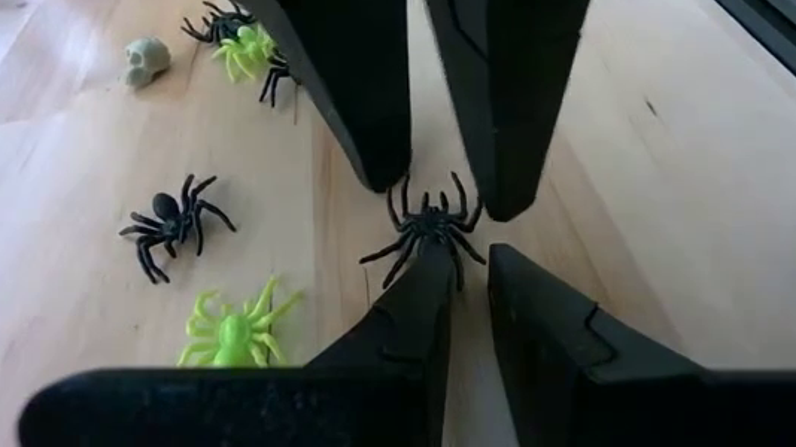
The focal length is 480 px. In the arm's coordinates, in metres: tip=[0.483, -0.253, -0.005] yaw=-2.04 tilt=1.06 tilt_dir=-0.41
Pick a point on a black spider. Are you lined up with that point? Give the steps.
Black spider: at (430, 227)
Where the gripper would land if lowered straight down: (471, 274)
Error right in the picture ≈ -0.009 m
Error up in the picture ≈ 0.013 m
Picture right, in the arm's axes = (cos(yaw), sin(yaw)) = (cos(-2.04), sin(-2.04)) = (-0.452, -0.892)
Picture up, in the arm's axes = (-sin(yaw), cos(yaw)) = (0.892, -0.452)
Move = error right × picture right + error up × picture up = -0.009 × (-0.452, -0.892) + 0.013 × (0.892, -0.452) = (0.016, 0.002) m
New position = tip + move = (0.483, -0.253) + (0.016, 0.002) = (0.499, -0.251) m
Length of the move = √(0.016² + 0.002²) = 0.016 m
Lined up (within 0.02 m)? 0.016 < 0.02, so yes
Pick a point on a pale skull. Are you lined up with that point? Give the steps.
Pale skull: at (146, 57)
Where the gripper would land if lowered straight down: (471, 274)
Error right in the picture ≈ -0.111 m
Error up in the picture ≈ 0.090 m
Picture right, in the arm's axes = (cos(yaw), sin(yaw)) = (cos(-2.04), sin(-2.04)) = (-0.452, -0.892)
Picture up, in the arm's axes = (-sin(yaw), cos(yaw)) = (0.892, -0.452)
Move = error right × picture right + error up × picture up = -0.111 × (-0.452, -0.892) + 0.090 × (0.892, -0.452) = (0.130, 0.058) m
New position = tip + move = (0.483, -0.253) + (0.130, 0.058) = (0.613, -0.195) m
Length of the move = √(0.130² + 0.058²) = 0.142 m
Lined up (within 0.02 m)? 0.142 ≥ 0.02, so no
